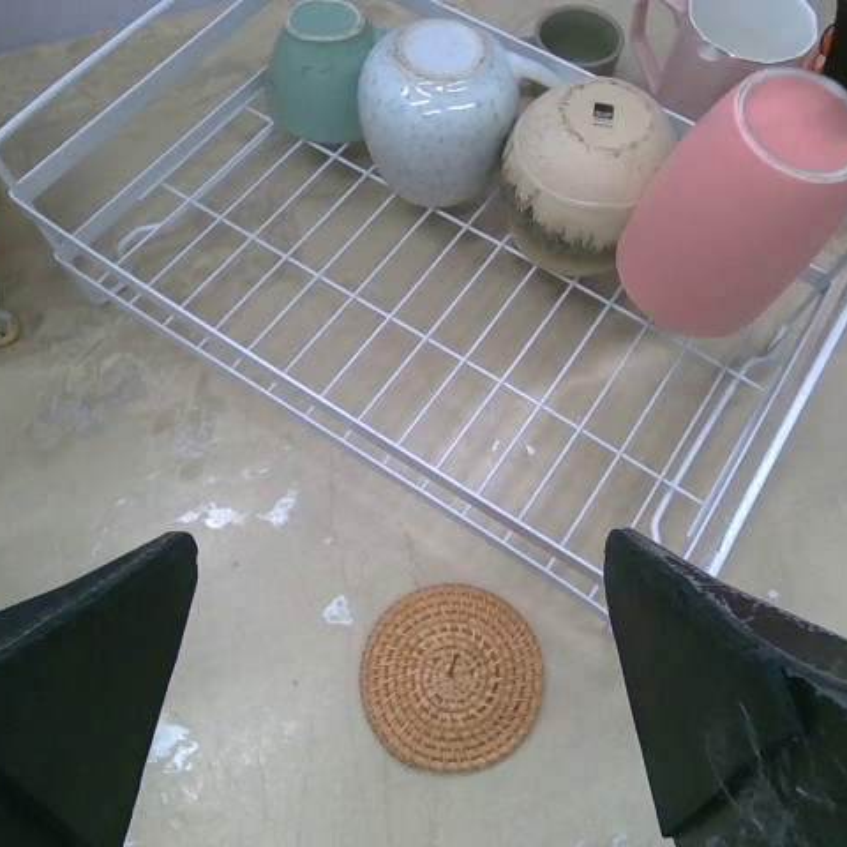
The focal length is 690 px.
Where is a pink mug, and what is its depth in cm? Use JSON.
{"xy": [749, 198], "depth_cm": 27.0}
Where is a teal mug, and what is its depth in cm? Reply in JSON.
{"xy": [325, 43], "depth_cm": 42.1}
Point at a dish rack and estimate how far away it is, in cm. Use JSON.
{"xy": [509, 389], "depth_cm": 44.6}
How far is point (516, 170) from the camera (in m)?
0.381
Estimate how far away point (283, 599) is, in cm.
39.1
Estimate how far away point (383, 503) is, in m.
0.415
